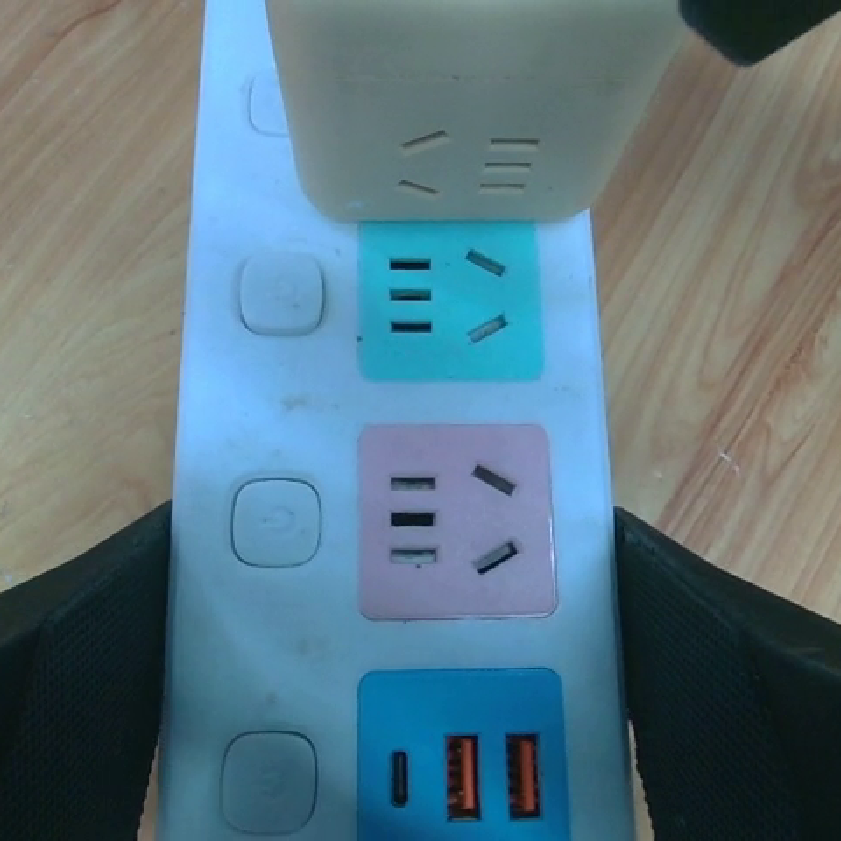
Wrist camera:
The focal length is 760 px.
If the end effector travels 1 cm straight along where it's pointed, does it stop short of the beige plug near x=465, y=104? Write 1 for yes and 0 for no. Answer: 1
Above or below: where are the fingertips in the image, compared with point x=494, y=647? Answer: Above
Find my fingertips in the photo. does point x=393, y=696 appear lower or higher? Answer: Lower
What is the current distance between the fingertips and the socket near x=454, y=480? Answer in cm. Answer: About 2.4 cm
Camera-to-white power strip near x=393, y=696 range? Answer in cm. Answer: About 12.0 cm
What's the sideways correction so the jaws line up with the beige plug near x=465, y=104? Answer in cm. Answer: 0.9 cm right
